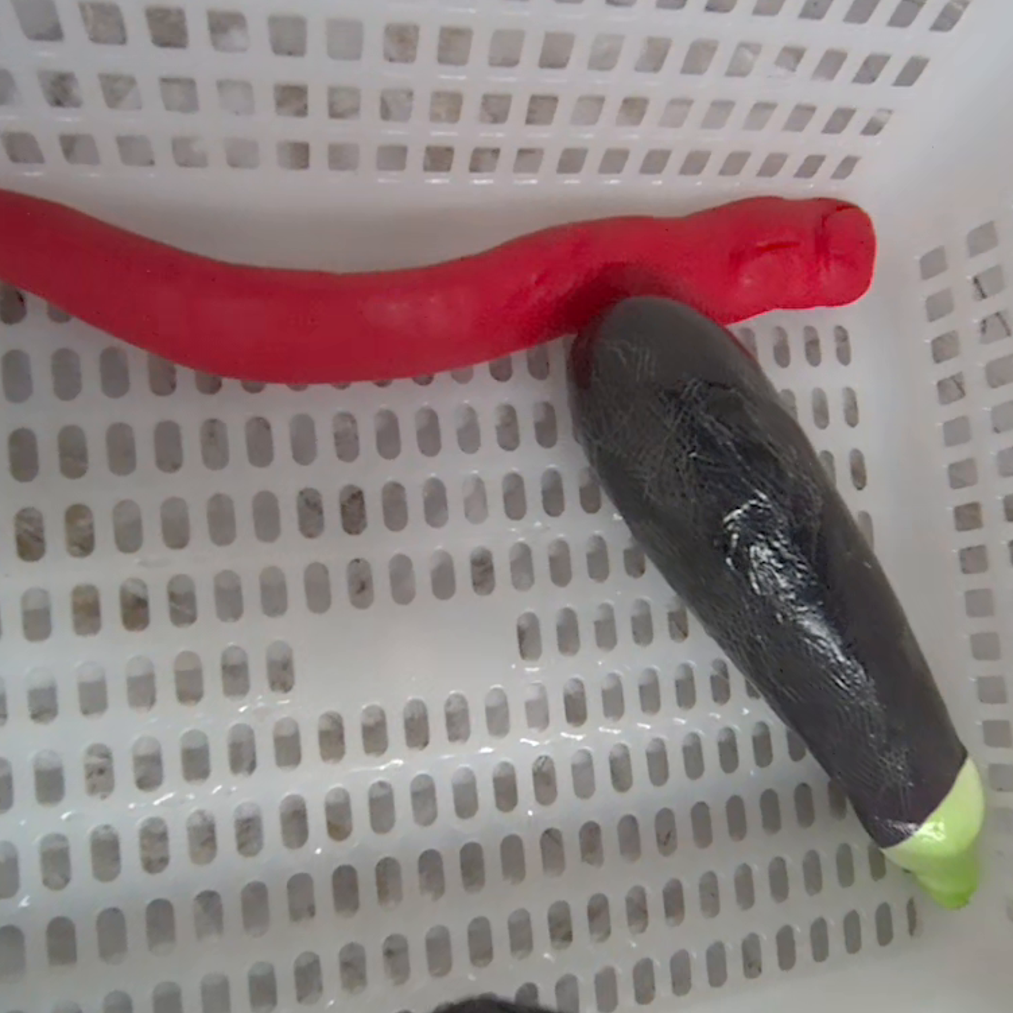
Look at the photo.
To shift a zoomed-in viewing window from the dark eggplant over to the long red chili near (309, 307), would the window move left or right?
left
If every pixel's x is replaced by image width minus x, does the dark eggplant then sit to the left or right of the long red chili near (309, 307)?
left
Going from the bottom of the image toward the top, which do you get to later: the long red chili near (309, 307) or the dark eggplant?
the long red chili
